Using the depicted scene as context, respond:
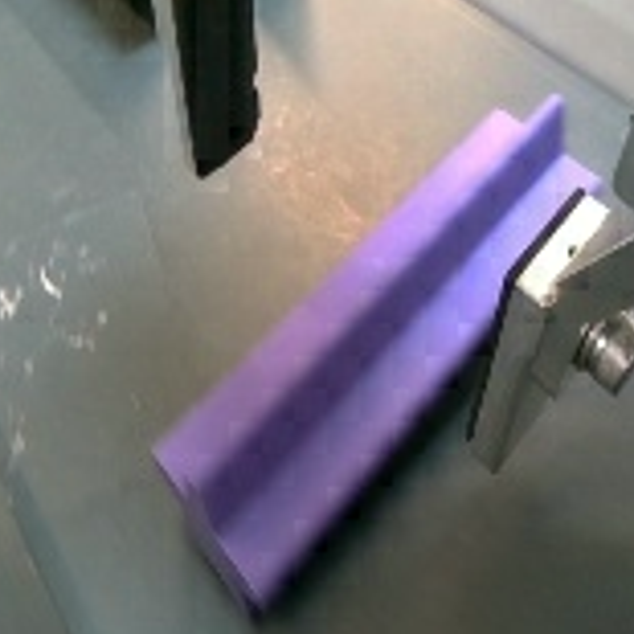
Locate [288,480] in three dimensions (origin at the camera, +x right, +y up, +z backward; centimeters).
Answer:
(-0.7, -3.1, -15.7)

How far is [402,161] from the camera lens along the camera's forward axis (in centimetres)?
25.9

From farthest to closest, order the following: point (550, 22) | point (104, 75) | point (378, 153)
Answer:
1. point (104, 75)
2. point (378, 153)
3. point (550, 22)

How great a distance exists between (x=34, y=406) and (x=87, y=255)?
51mm

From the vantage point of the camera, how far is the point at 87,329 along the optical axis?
22.0 centimetres

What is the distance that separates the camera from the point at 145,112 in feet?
0.914

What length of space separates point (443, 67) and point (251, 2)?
14.9cm

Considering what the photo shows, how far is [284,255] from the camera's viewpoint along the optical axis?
9.24 inches

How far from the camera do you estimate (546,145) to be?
0.210 meters

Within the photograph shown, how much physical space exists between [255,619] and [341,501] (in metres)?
0.037

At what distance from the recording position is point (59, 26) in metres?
0.314

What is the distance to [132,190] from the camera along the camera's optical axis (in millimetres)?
255

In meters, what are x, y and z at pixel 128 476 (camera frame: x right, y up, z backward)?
(-0.057, -0.036, -0.191)

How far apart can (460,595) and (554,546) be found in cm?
3.0

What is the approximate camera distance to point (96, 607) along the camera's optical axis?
0.559 feet

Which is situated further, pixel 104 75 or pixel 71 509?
pixel 104 75

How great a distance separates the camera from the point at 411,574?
173 mm

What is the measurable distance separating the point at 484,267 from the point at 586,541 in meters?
0.066

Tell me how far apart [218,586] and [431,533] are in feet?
0.200

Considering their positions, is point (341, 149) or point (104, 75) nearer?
point (341, 149)

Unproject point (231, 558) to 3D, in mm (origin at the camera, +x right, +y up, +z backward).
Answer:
(-20, -43, -147)

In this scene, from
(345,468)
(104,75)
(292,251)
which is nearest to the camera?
(345,468)

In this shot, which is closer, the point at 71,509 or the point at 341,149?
the point at 71,509
